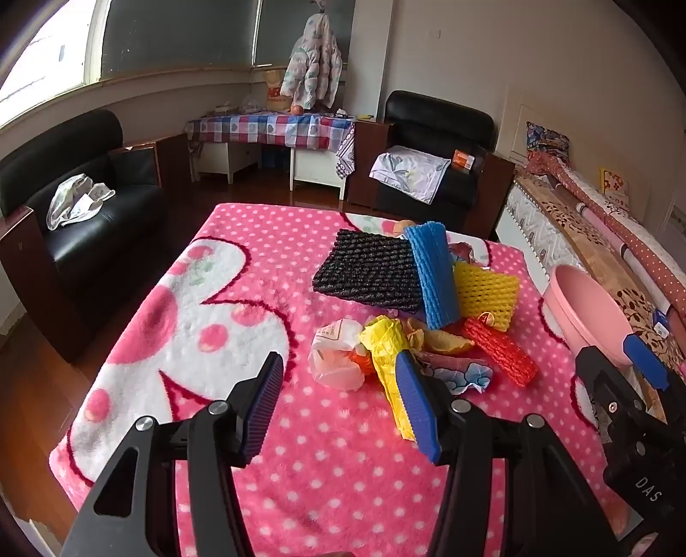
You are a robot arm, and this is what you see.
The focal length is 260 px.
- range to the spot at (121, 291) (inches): 31.4
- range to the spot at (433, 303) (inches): 8.2
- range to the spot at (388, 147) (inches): 54.0
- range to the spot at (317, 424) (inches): 7.0
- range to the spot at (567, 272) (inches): 13.8
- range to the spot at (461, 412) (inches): 2.8
